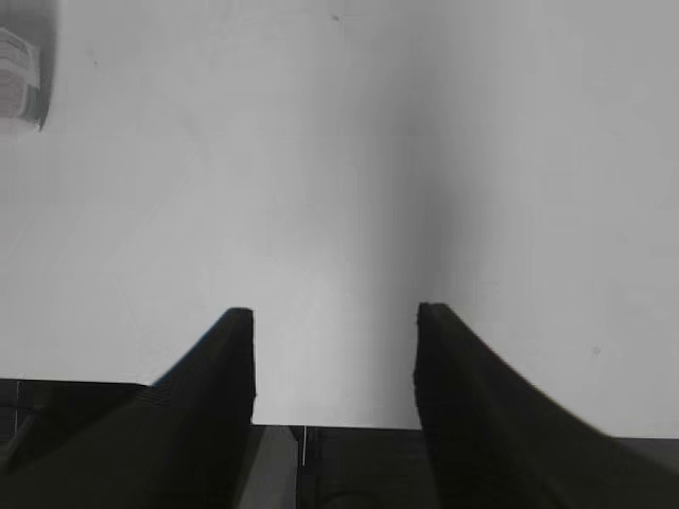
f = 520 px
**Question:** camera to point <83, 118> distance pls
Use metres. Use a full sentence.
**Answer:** The distance from the camera to point <83, 118> is 0.339 metres.

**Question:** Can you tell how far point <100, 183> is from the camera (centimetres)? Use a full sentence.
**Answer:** In camera coordinates, point <100, 183> has a depth of 34.1 centimetres.

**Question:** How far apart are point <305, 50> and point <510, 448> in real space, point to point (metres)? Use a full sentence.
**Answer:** The segment joining point <305, 50> and point <510, 448> has a length of 0.311 metres.

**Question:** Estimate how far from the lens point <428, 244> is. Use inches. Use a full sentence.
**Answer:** Along the camera's viewing axis, point <428, 244> is 13.5 inches out.

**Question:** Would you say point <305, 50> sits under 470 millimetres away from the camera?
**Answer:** Yes

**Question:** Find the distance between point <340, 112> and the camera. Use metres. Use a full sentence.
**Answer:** In camera coordinates, point <340, 112> has a depth of 0.339 metres.

